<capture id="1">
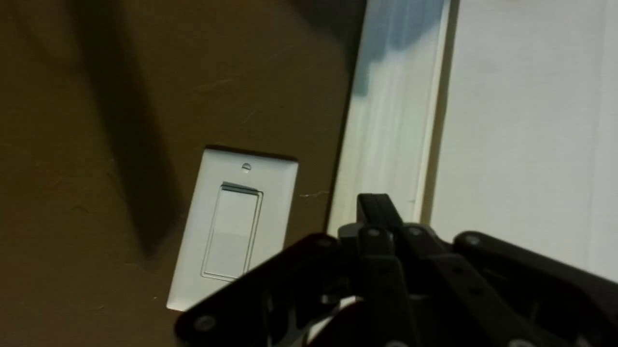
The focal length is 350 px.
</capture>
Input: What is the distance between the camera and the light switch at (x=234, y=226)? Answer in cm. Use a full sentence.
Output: From where the picture was taken, the light switch at (x=234, y=226) is about 26.3 centimetres away.
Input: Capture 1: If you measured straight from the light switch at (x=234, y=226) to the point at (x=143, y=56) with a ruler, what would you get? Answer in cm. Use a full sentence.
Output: The distance separating the light switch at (x=234, y=226) and the point at (x=143, y=56) is roughly 17.0 centimetres.
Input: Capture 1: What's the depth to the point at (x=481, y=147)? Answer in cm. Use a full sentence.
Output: The camera is separated from the point at (x=481, y=147) by 25.5 centimetres.
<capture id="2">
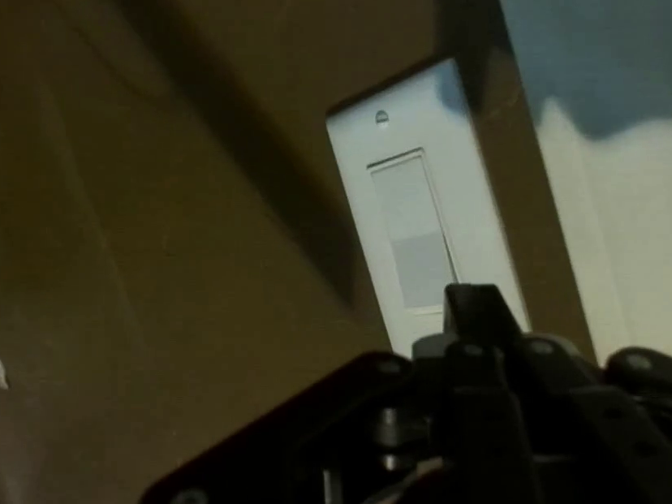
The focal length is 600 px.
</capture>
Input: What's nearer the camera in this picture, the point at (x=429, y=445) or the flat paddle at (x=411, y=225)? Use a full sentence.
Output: Of the point at (x=429, y=445) and the flat paddle at (x=411, y=225), the one in front from the camera's view is the point at (x=429, y=445).
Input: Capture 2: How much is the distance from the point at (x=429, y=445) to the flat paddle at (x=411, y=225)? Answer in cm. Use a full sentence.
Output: The flat paddle at (x=411, y=225) lies at a distance from the point at (x=429, y=445) of about 13.1 centimetres.
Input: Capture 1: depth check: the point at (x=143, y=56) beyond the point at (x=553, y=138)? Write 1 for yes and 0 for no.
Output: 1
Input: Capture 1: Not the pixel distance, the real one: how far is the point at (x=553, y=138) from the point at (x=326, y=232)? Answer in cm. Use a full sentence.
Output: The actual distance between the point at (x=553, y=138) and the point at (x=326, y=232) is close to 17.5 centimetres.
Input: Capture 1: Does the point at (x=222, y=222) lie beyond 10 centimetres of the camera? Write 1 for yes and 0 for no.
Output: 1
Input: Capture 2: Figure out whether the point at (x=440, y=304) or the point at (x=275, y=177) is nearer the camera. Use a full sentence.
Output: From the camera's viewpoint, the closer of the point at (x=275, y=177) and the point at (x=440, y=304) is the point at (x=440, y=304).
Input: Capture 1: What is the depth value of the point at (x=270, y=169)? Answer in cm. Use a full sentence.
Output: The point at (x=270, y=169) appears at a camera distance of 27.0 centimetres.
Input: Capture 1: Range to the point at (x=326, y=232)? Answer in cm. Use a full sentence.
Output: The distance from the camera to the point at (x=326, y=232) is 25.5 centimetres.
